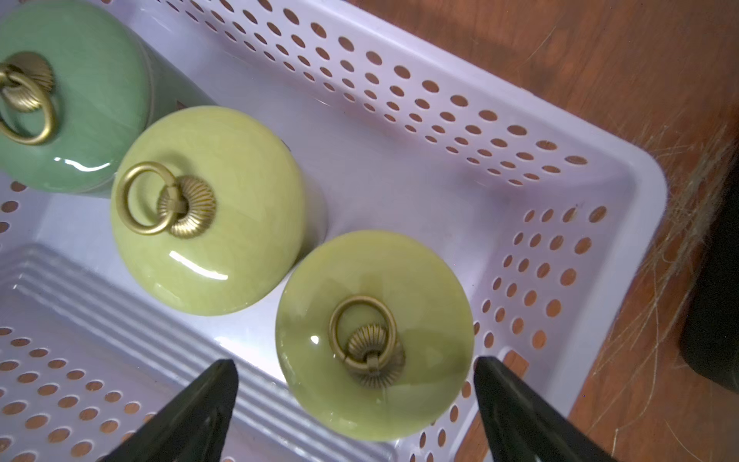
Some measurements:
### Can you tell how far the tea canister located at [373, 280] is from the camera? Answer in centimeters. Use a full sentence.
The tea canister located at [373, 280] has a depth from the camera of 9.9 centimeters.

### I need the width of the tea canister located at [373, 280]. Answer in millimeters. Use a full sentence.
The physical width of the tea canister located at [373, 280] comes out to 78 millimeters.

